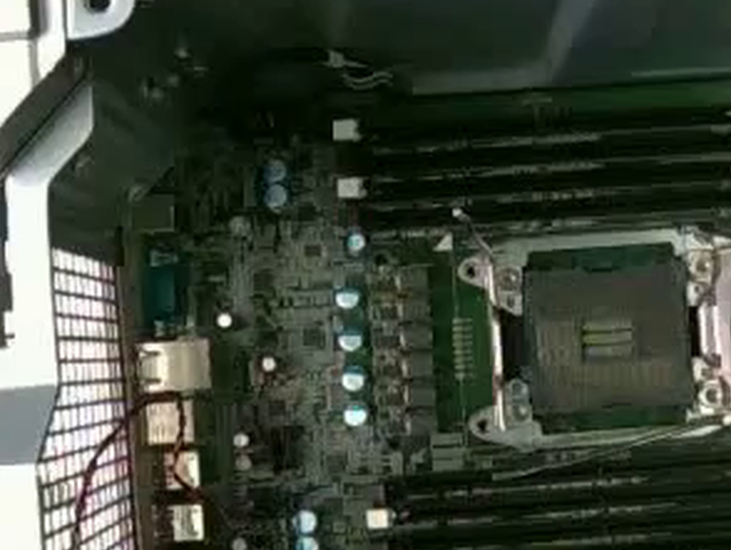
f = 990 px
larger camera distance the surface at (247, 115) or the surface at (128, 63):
The surface at (247, 115)
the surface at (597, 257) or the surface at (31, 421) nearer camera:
The surface at (31, 421)
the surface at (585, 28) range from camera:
29.7cm
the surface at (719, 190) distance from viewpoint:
34.8cm
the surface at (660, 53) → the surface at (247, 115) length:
14.5cm
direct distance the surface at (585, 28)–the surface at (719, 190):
9.1cm
